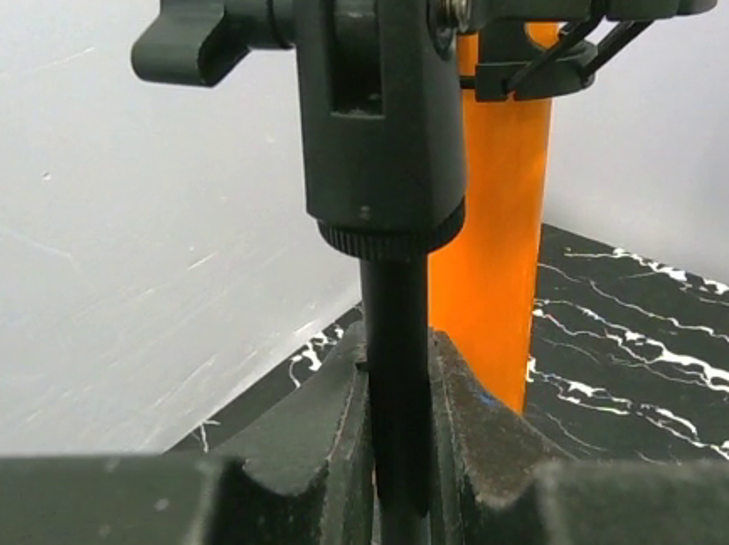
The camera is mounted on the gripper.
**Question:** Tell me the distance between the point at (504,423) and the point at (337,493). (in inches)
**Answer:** 1.2 inches

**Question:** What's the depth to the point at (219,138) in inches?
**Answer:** 15.1 inches

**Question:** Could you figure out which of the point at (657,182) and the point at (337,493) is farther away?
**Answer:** the point at (657,182)

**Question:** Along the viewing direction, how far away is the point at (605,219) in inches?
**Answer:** 22.8 inches

